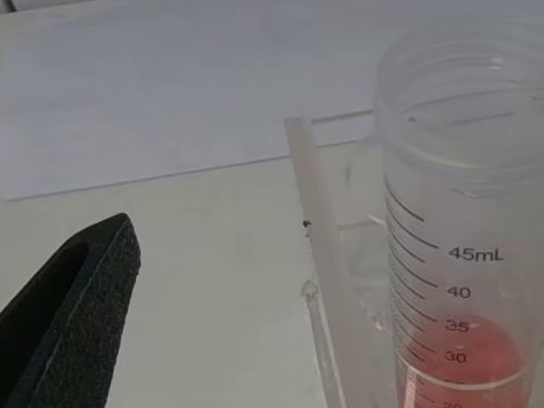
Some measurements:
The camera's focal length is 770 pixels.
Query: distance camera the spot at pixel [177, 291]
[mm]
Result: 239 mm.
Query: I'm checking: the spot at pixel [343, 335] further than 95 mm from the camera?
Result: Yes.
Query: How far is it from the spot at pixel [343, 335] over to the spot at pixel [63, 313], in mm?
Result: 129 mm.
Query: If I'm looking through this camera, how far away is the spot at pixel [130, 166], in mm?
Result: 275 mm.
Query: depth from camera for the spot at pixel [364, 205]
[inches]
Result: 9.9 in.
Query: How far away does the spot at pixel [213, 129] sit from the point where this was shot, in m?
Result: 0.282 m.
